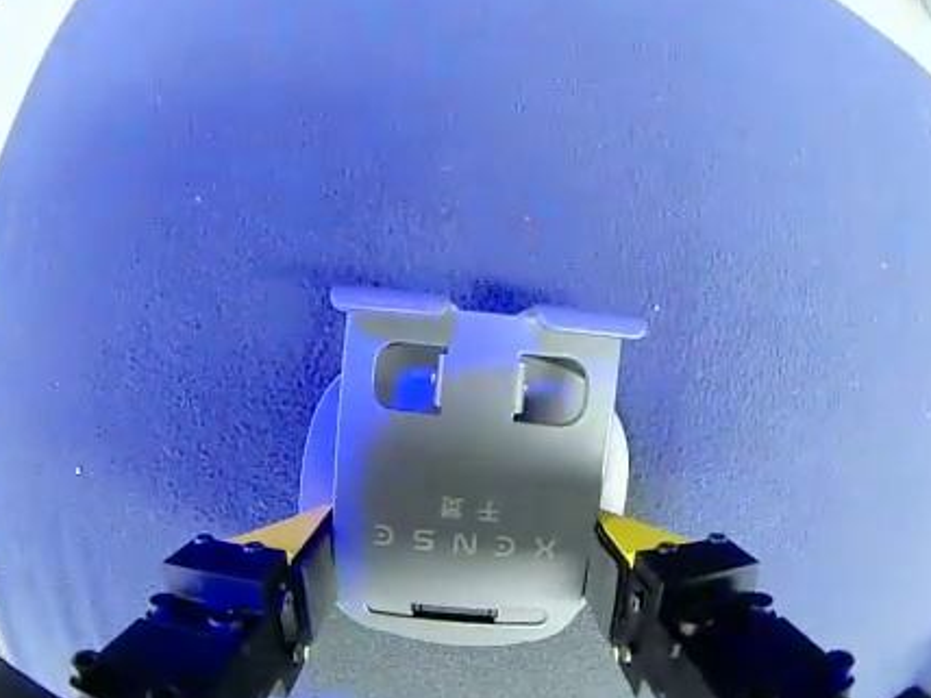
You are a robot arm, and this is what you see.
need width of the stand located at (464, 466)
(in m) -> 0.056 metres
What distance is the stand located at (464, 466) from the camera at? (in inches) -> 3.6 inches
